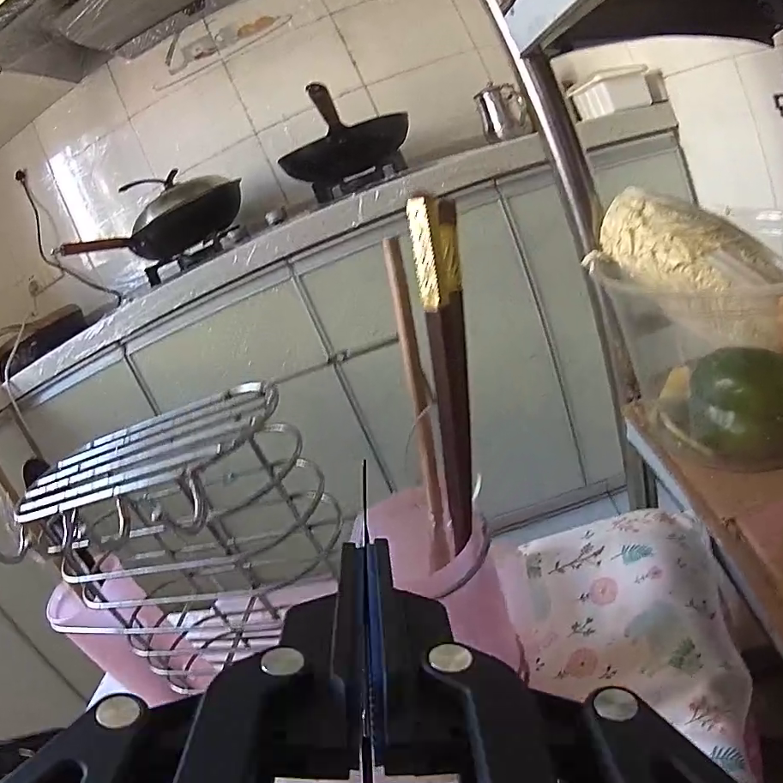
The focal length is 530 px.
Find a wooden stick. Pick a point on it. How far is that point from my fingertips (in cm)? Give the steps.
Where the fingertips would meet: pixel (371, 572), depth ≈ 12.9 cm
Wooden stick: pixel (394, 266), depth ≈ 21.0 cm
Ahead = object depth − fingertip depth = 21.0 − 12.9 = 8.1 cm
Right of the fingertips ≈ 1.0 cm
Down from the fingertips ≈ -10.2 cm
Straight-line distance = √(ahead² + right² + down²) = √(8.1² + 1.0² + (-10.2)²) = 13.1 cm
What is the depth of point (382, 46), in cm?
117.0
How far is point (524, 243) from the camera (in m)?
0.87
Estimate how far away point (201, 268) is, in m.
0.91
